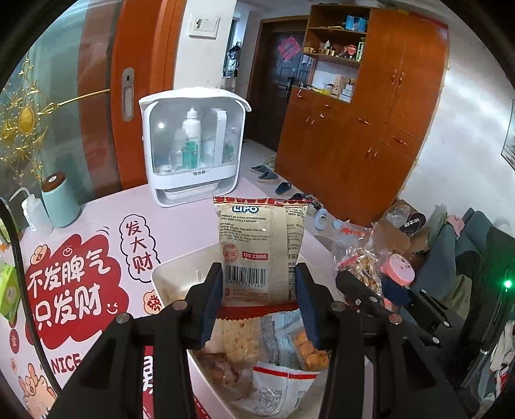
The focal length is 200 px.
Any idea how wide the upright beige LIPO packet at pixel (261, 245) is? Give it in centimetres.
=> Something like 4.9 cm.
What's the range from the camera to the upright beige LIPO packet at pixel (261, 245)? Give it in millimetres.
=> About 119 mm from the camera.
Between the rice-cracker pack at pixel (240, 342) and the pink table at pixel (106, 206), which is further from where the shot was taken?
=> That's the pink table.
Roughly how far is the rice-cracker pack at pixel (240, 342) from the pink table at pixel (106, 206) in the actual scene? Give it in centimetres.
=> Best guess: 53.1 cm.
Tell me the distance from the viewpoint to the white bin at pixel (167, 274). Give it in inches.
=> 11.8 in or so.
